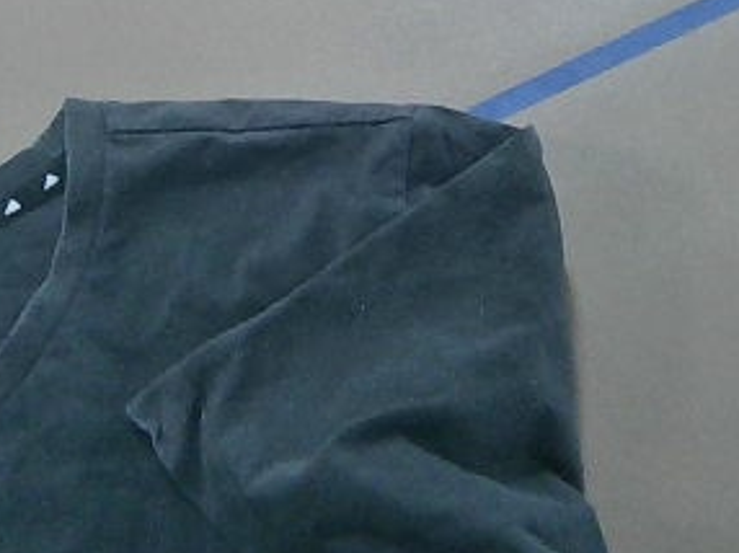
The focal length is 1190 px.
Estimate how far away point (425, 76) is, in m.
0.46
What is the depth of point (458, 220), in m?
0.41
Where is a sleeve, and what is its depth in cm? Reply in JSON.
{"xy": [373, 432], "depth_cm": 40.1}
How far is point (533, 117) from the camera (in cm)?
43.9
